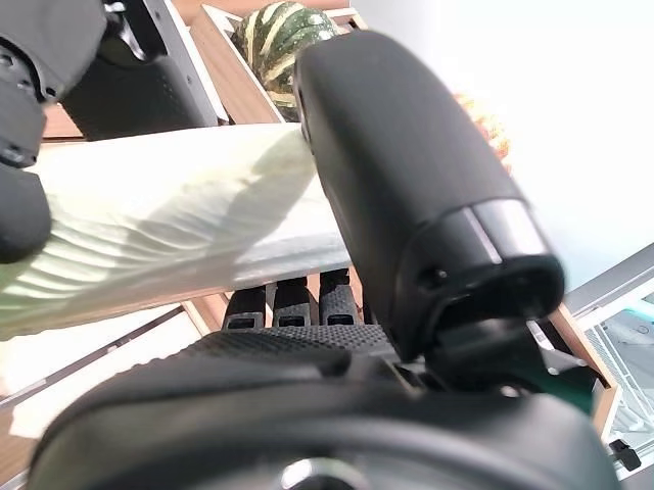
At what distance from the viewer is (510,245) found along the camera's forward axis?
45mm

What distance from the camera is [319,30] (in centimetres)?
38.2

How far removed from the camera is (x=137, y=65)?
169 mm

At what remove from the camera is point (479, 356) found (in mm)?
53

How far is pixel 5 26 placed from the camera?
9.7cm

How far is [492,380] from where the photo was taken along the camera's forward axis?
54 millimetres

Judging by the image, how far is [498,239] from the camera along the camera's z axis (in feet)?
0.148
